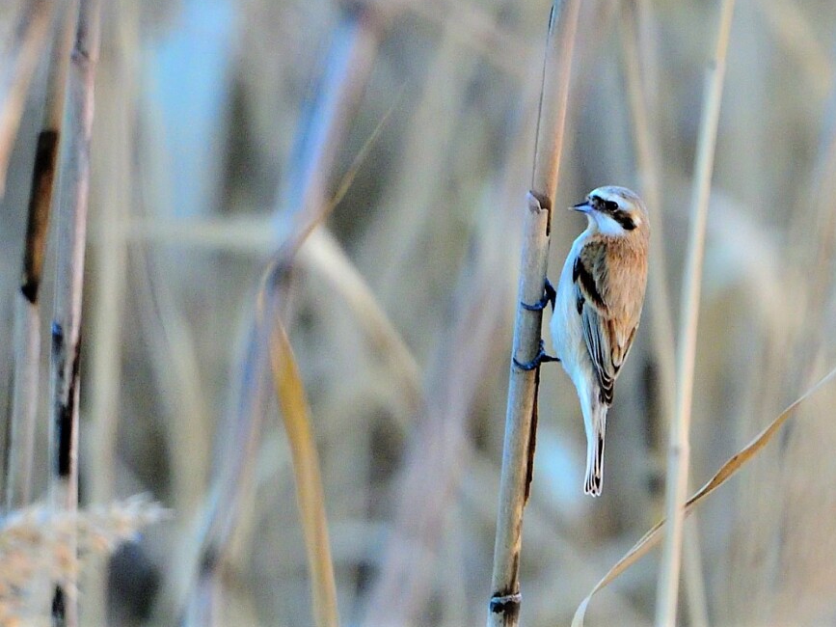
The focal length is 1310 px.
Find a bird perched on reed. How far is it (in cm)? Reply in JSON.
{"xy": [602, 308], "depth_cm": 41.8}
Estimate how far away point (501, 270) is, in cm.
45.5
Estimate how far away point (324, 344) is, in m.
0.560
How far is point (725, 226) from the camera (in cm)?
54.9
